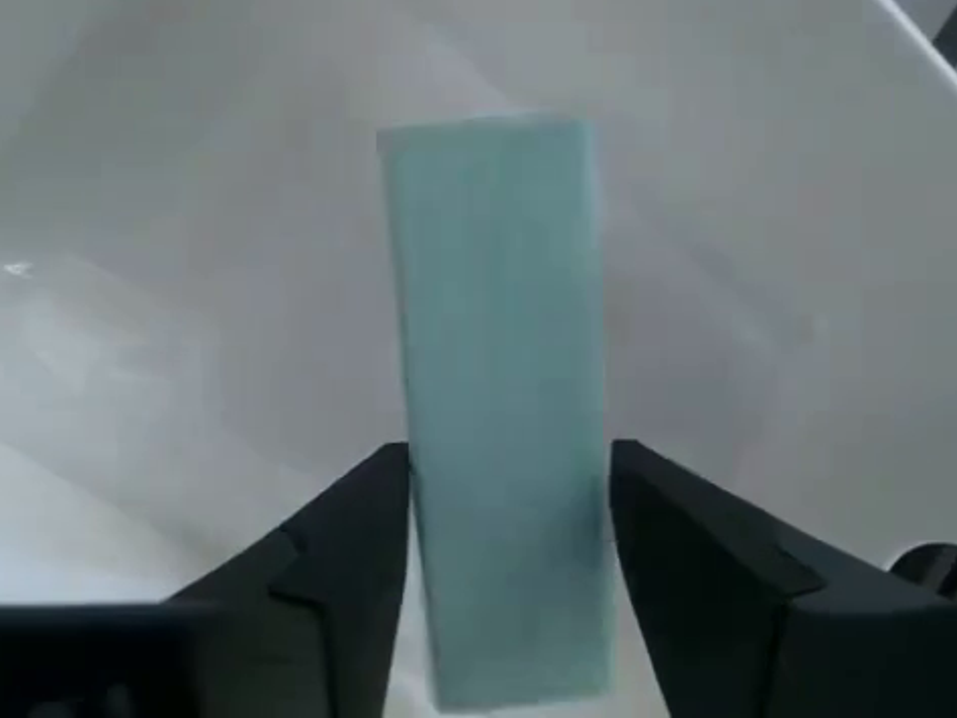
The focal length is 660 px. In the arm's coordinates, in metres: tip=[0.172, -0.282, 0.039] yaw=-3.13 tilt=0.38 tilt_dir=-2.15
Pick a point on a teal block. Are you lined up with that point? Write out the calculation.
Teal block: at (492, 294)
Going straight down, the gripper lands at: (517, 466)
Gap right in the picture ≈ -0.008 m
Gap up in the picture ≈ 0.028 m
Picture right, in the arm's axes = (cos(yaw), sin(yaw)) = (cos(-3.13), sin(-3.13)) = (-1.000, -0.012)
Picture up, in the arm's axes = (-sin(yaw), cos(yaw)) = (0.012, -1.000)
Move = gap right · picture right + gap up · picture up = -0.008 · (-1.000, -0.012) + 0.028 · (0.012, -1.000) = (0.008, -0.028) m
Target = tip + move = (0.172, -0.282) + (0.008, -0.028) = (0.180, -0.310) m
Length of the move = √(0.008² + (-0.028)²) = 0.029 m
Lined up (within 0.02 m)? 0.029 ≥ 0.02, so no
